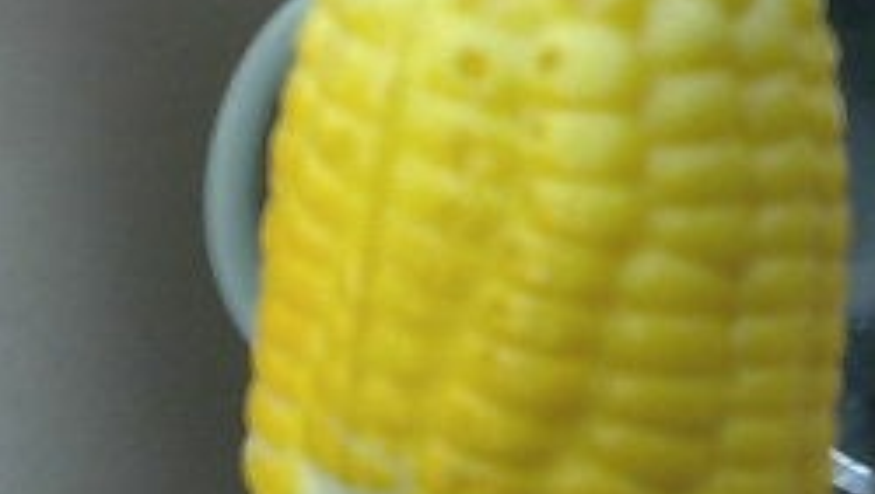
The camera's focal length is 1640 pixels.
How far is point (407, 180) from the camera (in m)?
0.11
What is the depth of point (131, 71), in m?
0.35
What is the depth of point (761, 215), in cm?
10.7
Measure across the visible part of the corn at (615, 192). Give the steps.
Actual span ≈ 4.1 cm
Endpoints: (271, 166), (843, 210)
Span in the image = √((843 - 271)² + (210 - 166)²) = 574 px
